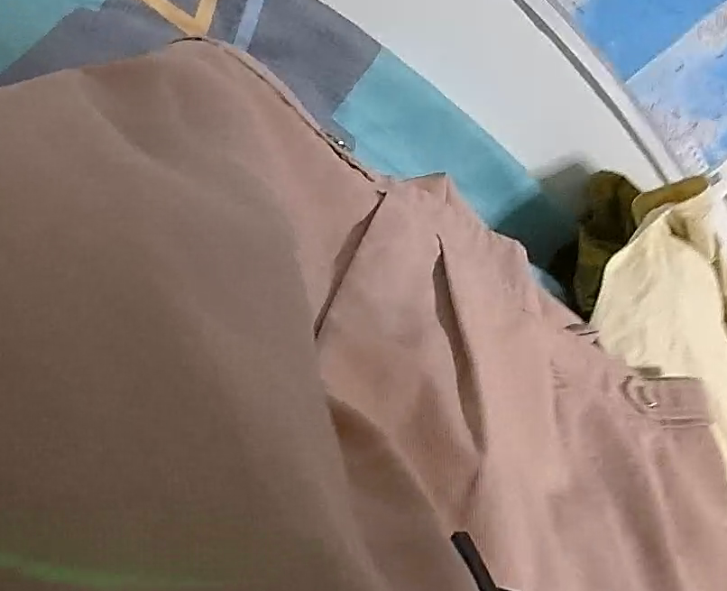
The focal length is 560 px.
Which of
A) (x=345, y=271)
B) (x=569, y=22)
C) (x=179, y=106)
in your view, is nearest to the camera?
(x=179, y=106)

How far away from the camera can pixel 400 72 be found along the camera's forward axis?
0.36 meters

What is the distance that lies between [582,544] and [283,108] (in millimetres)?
189

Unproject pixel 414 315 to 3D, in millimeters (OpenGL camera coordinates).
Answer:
(15, -6, -164)

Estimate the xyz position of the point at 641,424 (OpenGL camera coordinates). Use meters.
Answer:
(0.165, -0.067, -0.290)

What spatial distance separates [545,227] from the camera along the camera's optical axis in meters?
0.45

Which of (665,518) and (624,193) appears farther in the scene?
(624,193)

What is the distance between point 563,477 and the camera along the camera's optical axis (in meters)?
0.21

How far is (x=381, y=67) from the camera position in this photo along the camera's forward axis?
1.152 ft

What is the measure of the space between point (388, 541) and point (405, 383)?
2.28 inches

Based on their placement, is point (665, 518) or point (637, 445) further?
point (637, 445)

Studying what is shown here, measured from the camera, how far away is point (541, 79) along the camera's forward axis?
1.234 feet

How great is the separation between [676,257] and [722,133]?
0.13 m

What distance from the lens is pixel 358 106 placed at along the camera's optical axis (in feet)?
1.18

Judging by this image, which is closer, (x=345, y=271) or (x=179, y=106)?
(x=179, y=106)

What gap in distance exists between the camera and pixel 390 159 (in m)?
0.38

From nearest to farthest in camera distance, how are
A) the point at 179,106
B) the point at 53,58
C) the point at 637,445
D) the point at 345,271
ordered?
the point at 179,106 < the point at 345,271 < the point at 53,58 < the point at 637,445

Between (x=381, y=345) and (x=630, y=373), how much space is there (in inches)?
9.80

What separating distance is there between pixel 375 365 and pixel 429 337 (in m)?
0.03

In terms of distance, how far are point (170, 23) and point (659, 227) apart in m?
0.37

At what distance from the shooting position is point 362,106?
1.182 feet

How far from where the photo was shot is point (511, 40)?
0.35 meters

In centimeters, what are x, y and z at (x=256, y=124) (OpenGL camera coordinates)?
(-2.9, 5.0, -15.3)
